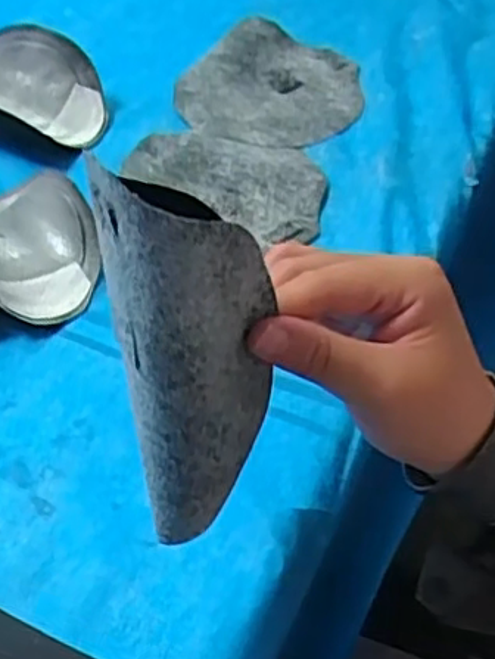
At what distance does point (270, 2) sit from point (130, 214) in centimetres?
55.6

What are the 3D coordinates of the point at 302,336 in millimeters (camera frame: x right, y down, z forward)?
(20, 3, 307)

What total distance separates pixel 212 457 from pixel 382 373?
0.232 ft

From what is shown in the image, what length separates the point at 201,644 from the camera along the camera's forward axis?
374mm

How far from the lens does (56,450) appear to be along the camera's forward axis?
44.7cm

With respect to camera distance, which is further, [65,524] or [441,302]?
[65,524]

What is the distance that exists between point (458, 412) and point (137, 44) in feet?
1.627

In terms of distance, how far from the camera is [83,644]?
0.367 meters

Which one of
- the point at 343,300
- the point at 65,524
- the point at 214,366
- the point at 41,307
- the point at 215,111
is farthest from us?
the point at 215,111

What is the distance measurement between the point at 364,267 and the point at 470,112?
0.398 m

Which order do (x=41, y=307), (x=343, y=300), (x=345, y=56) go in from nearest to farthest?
(x=343, y=300) < (x=41, y=307) < (x=345, y=56)

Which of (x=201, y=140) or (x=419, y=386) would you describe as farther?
(x=201, y=140)

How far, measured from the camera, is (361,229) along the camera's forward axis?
1.930 feet

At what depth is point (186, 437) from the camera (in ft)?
0.966

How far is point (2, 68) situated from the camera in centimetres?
64.8

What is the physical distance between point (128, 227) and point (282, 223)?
335 mm

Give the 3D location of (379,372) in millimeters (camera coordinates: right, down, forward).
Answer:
(49, 17, 317)

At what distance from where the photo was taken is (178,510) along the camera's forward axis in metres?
0.317

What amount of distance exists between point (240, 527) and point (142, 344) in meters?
0.175

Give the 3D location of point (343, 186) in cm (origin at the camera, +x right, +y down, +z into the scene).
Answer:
(6.7, -9.9, 61.2)

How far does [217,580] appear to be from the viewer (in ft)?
1.298

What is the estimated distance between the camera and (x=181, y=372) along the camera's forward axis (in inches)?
10.95

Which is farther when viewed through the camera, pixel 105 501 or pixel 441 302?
pixel 105 501
